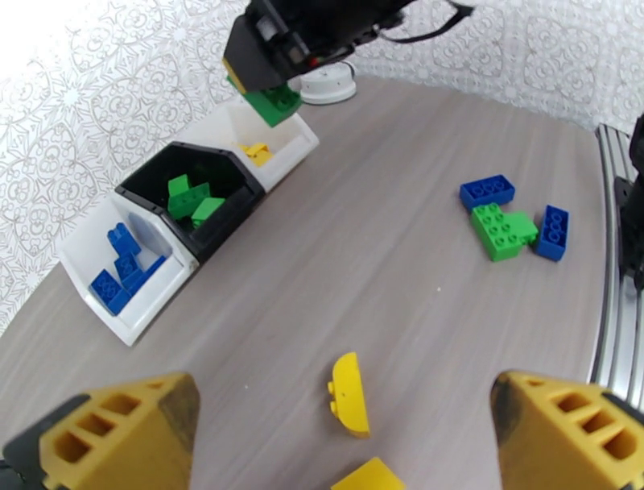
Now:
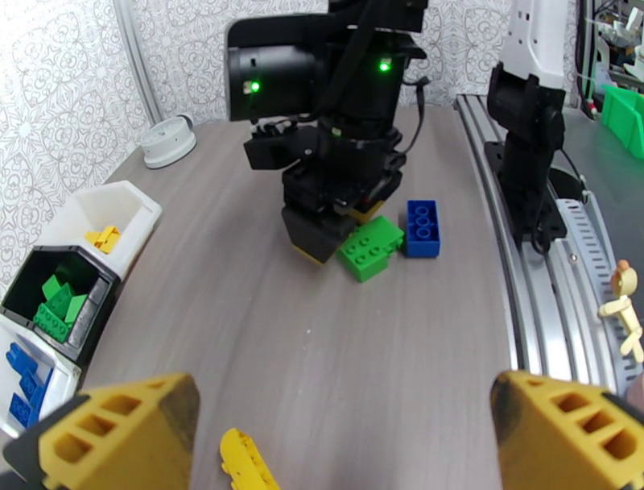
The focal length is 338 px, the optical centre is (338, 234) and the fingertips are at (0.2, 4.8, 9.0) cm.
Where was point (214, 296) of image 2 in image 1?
[358, 232]
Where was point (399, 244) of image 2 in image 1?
[531, 240]
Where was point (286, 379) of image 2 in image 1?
[408, 324]
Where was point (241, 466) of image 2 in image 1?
[349, 388]
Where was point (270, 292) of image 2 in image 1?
[411, 245]
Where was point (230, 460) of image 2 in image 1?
[340, 380]
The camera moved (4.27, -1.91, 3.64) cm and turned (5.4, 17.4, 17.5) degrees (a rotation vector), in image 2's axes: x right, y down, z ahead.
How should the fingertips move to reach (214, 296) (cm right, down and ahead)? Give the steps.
In image 1: (358, 232)
Lens distortion: too large to triangulate
Depth ≈ 32.1 cm
Right of the camera ≈ -12.6 cm
Down from the camera ≈ 6.4 cm
From the fingertips = (right, down, depth) - fingertips = (-12.6, 6.4, 32.1) - (0.2, 4.8, 9.0) = (-12.8, 1.6, 23.1) cm
Would closing now pinch that exact spot? no
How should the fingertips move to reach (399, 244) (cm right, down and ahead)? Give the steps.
In image 1: (531, 240)
Lens distortion: too large to triangulate
Depth ≈ 32.9 cm
Right of the camera ≈ 6.1 cm
Down from the camera ≈ 1.0 cm
From the fingertips = (right, down, depth) - fingertips = (6.1, 1.0, 32.9) - (0.2, 4.8, 9.0) = (5.9, -3.8, 23.9) cm
Would closing now pinch that exact spot? no
